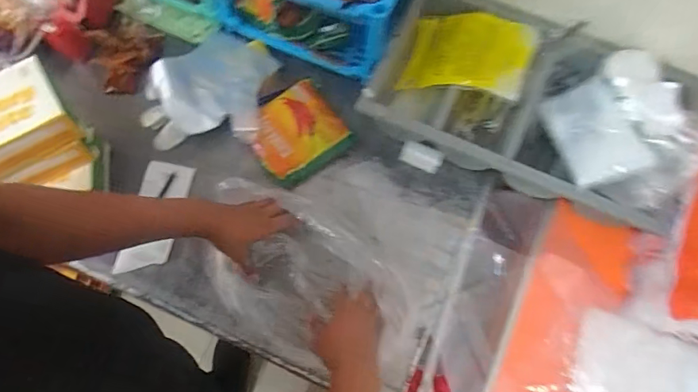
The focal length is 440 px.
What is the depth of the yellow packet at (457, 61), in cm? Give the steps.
Opposite edges: (410, 48), (532, 59)
Actual span ≈ 20.5 cm
Span in the image = sqrt((532 - 410)^2 + (59 - 48)^2) = 122 px
Depth = focal length * actual span / span in the image = 440 * 20.5 / 122 = 73.9 cm
